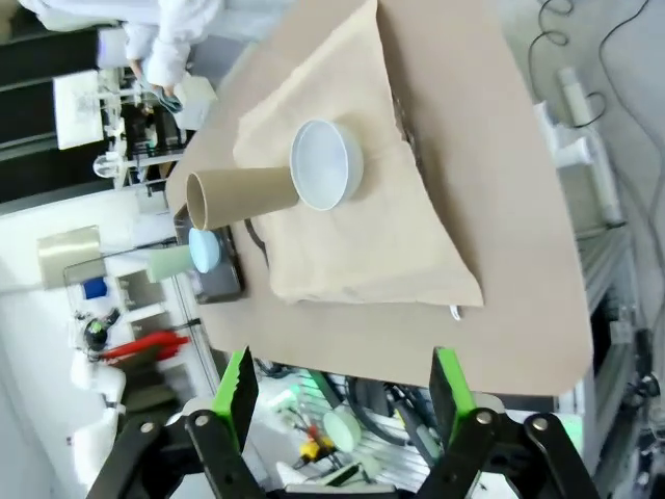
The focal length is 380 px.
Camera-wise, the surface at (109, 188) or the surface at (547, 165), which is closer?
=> surface at (547, 165)
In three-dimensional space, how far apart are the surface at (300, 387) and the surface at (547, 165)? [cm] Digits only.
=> 97.2
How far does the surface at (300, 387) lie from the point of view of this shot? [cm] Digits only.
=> 109.4
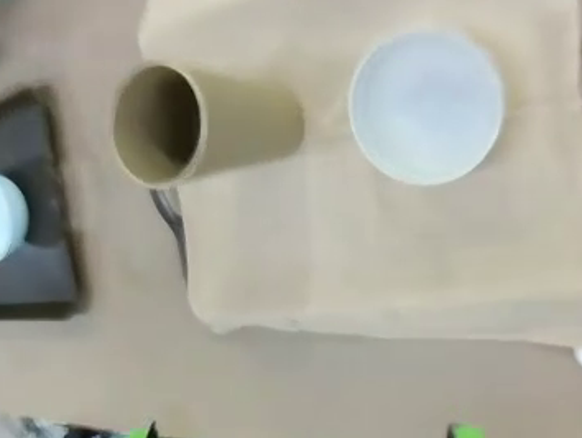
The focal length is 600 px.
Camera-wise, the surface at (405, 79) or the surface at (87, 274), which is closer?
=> surface at (405, 79)
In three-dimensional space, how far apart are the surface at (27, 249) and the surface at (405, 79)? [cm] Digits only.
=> 53.2
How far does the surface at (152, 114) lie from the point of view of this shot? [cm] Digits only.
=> 44.3
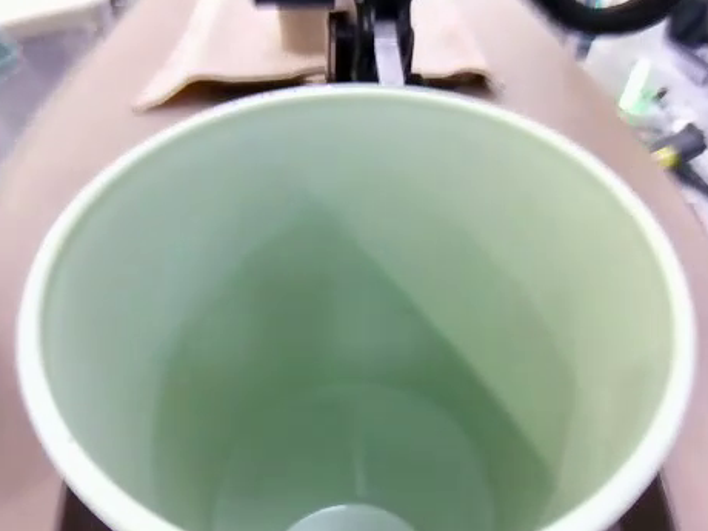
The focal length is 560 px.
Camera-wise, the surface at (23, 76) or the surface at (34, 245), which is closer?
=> surface at (34, 245)
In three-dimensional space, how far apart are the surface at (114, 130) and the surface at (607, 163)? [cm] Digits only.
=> 45.4
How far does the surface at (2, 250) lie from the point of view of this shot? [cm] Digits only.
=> 36.7
